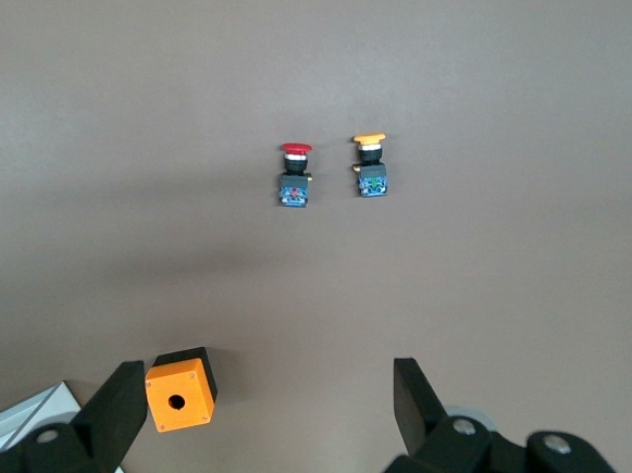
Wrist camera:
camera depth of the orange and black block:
53.4 cm
